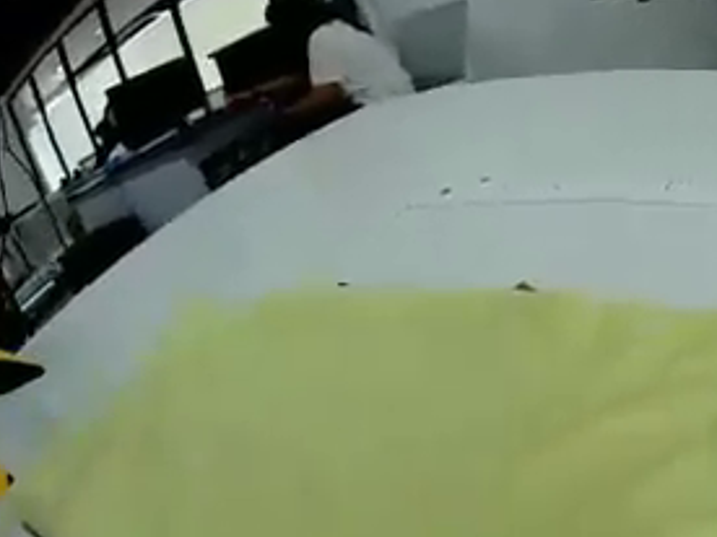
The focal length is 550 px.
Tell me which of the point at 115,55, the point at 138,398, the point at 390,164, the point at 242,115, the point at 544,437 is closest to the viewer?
the point at 544,437

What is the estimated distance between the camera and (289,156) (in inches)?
34.61

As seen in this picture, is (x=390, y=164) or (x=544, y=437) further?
(x=390, y=164)

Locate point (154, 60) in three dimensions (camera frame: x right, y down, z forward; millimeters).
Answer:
(-1805, -1853, 4282)

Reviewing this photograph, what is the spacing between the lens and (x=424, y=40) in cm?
211.8

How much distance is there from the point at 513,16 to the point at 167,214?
69.77 inches

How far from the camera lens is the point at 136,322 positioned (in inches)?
18.21

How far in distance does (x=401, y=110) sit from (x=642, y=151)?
0.587m

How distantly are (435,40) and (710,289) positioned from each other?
2.080 metres

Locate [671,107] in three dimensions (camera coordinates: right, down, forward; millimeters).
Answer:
(347, -212, 555)

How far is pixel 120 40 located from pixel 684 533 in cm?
537.8

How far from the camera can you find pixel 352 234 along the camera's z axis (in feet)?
1.443

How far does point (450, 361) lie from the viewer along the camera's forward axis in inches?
9.27

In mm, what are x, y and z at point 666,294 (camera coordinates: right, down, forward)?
(147, 7, 236)

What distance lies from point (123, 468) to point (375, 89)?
193.2 cm

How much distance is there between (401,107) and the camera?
982mm

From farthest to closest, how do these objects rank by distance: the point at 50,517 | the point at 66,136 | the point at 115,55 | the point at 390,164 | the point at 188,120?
the point at 66,136 > the point at 115,55 > the point at 188,120 > the point at 390,164 > the point at 50,517

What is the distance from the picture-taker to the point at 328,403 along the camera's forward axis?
24.1cm

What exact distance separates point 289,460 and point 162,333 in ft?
0.743

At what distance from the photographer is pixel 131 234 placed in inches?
95.86

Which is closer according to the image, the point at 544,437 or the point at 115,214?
the point at 544,437

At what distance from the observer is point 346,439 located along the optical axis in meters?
0.215

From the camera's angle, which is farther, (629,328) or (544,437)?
(629,328)
